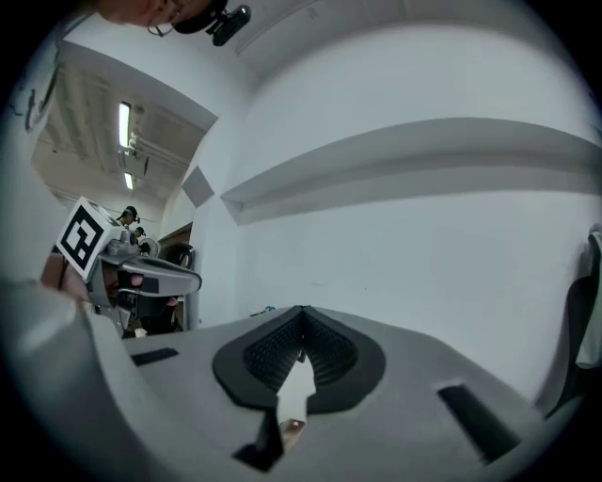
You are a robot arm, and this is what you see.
additional distance the surface at (199, 248) beyond the surface at (403, 162): 0.333 m
the surface at (351, 238) range from camera: 0.486 m
distance from the surface at (410, 313) to the surface at (398, 277): 0.119 m
the surface at (255, 221) distance from viewpoint: 0.800 m
